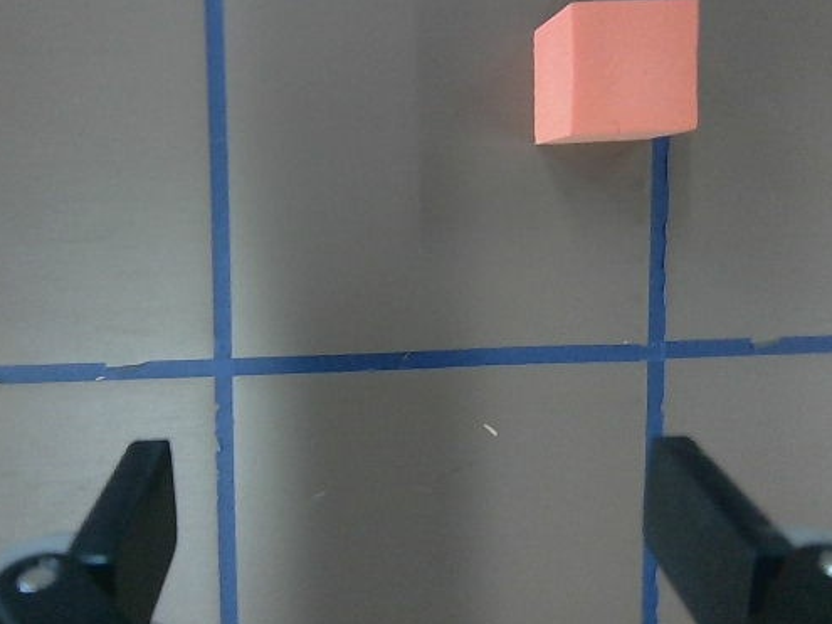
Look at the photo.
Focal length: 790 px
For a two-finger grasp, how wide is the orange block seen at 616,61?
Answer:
~7.8 cm
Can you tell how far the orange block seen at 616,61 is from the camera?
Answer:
~36.4 cm
